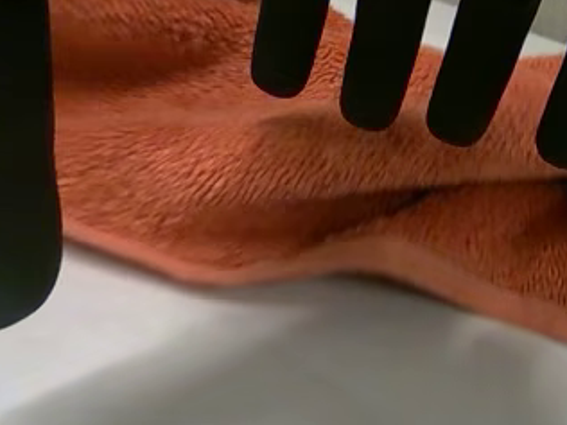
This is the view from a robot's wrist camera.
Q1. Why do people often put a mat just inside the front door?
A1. To wipe dirt off shoes

Q2. Give me the depth of the towel at [444, 199]. A rough figure will do. Reply in plain English.
A2. Close to 20 cm.

Q3. Does the camera see the spot at [420, 167] from a shorter distance than the spot at [137, 395]? True or false?
A3. False.

Q4. Which is the closer of the two, the spot at [375, 103] or the spot at [393, 165]? Reply in plain English.
A4. The spot at [375, 103] is in front.

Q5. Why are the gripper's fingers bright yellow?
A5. They aren't; they're black.

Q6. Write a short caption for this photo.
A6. Black gripper fingers above fluffy fabric

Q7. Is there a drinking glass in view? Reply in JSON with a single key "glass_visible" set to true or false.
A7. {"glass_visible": false}

